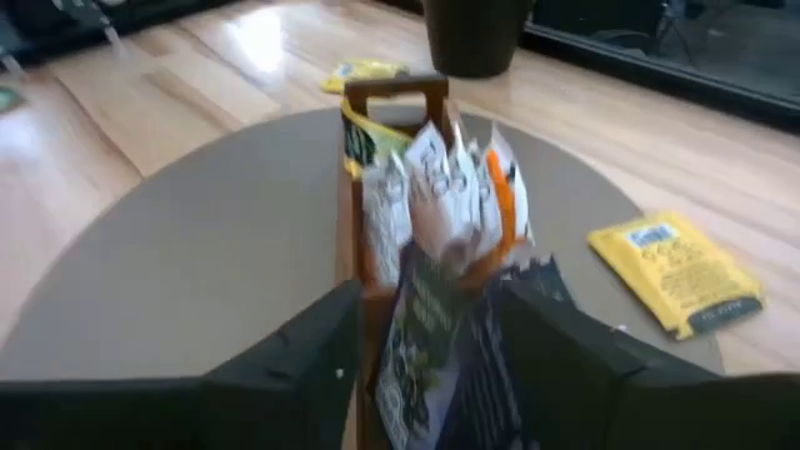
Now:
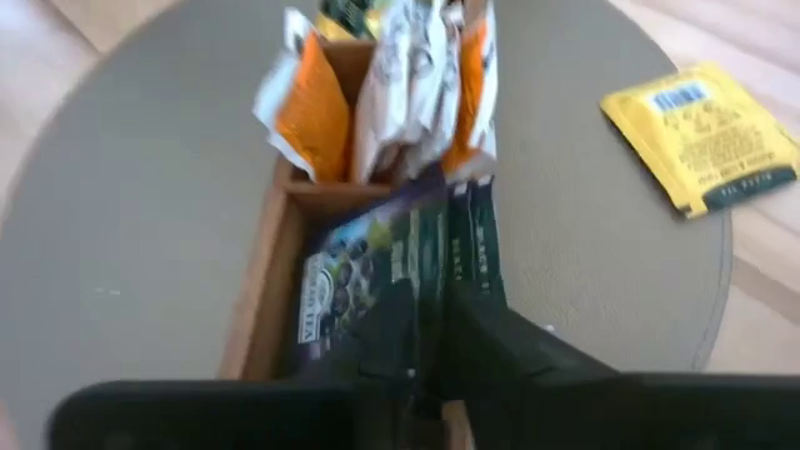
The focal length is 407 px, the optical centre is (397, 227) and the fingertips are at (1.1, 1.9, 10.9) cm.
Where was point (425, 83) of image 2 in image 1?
[466, 194]
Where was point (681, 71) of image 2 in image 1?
[648, 216]
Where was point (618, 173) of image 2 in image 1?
[610, 298]
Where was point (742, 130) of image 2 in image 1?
[708, 266]
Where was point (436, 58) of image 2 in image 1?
[469, 176]
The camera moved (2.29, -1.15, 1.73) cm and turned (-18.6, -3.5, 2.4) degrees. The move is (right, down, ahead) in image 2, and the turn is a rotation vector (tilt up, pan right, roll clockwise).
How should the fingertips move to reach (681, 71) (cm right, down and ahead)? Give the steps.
In image 1: (648, 216)
Lens distortion: small
With the camera's turn undone = (648, 216) rotated by (18.6, 3.5, -2.4) degrees = (700, 61)
Parallax in x = 700 - 681 = 19 px
Pixels from centre = 700 - 397 = 303 px
Depth = (focal length · move right - pixels from centre · move ahead) / parallax = (407 · 2.29 - 303 · 1.73) / 19 = (932.03 - 524.19) / 19 = 407.84 / 19 = 21.5 cm
Right of the camera ≈ 15.2 cm
Down from the camera ≈ -8.3 cm
Offset = (right, down, depth) - fingertips = (15.2, -8.3, 21.5) - (1.1, 1.9, 10.9) = (14.1, -10.2, 10.6) cm
Between the fingers? no
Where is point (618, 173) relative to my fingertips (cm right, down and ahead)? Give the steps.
In image 1: (610, 298)
Lens distortion: small
With the camera's turn undone = (610, 298) rotated by (18.6, 3.5, -2.4) degrees = (643, 155)
Parallax in x = 643 - 618 = 25 px
Pixels from centre = 643 - 397 = 246 px
Depth = (focal length · move right - pixels from centre · move ahead) / parallax = (407 · 2.29 - 246 · 1.73) / 25 = (932.03 - 425.58) / 25 = 506.45 / 25 = 20.3 cm
Right of the camera = (x - centre x) · depth / focal length = (618 - 397) · 20.3 / 407 = 11.0 cm
Down from the camera = (y - centre y) · depth / focal length = (173 - 227) · 20.3 / 407 = -2.7 cm
Offset = (right, down, depth) - fingertips = (11.0, -2.7, 20.3) - (1.1, 1.9, 10.9) = (9.9, -4.6, 9.4) cm
Between the fingers? no
